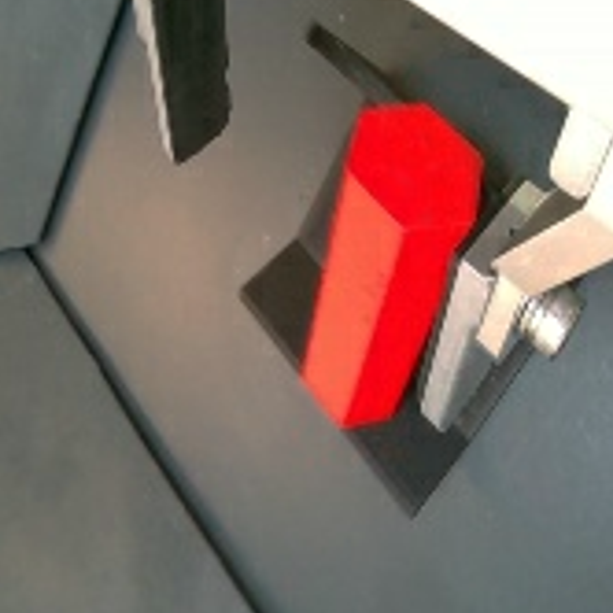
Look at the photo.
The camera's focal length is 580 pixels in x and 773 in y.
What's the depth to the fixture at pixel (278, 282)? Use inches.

11.8 in

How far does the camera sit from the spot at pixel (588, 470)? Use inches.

10.1 in

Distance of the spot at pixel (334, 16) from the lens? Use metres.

0.305 m

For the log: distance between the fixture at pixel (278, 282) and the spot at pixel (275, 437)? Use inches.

3.0 in

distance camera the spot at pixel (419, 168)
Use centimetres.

20.1 cm

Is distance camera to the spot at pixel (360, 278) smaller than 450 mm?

yes

